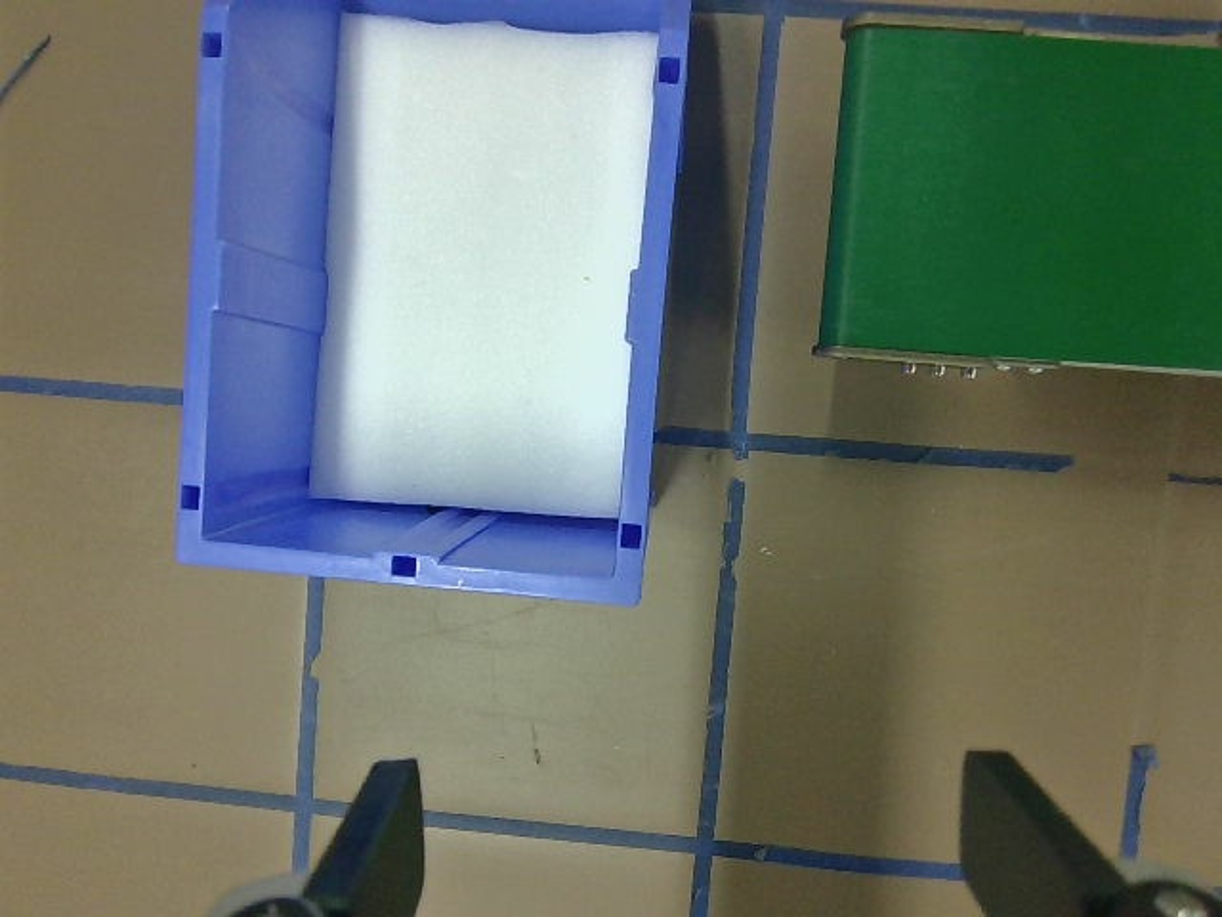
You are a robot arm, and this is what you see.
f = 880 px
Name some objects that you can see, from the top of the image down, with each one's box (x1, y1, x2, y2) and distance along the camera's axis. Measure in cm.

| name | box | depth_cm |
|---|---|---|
| blue plastic bin | [178, 0, 689, 604] | 40.8 |
| white foam sheet | [311, 13, 657, 518] | 46.8 |

